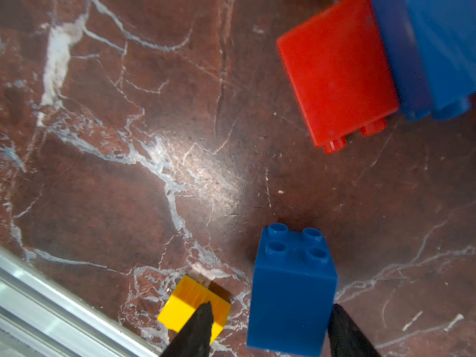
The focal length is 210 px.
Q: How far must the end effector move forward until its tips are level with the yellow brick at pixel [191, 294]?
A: 1.7 centimetres ahead.
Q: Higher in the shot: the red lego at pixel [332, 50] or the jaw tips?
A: In the shot, the red lego at pixel [332, 50] appears higher than the jaw tips.
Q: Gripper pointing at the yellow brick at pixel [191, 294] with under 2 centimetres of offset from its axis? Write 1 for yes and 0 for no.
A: 0
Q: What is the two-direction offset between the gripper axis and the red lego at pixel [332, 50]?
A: The gripper should go 2.4 centimetres to the right and 9.5 centimetres up.
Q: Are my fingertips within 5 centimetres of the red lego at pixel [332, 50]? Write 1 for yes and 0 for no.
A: 0
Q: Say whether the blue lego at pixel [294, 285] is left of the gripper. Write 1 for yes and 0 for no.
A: 0
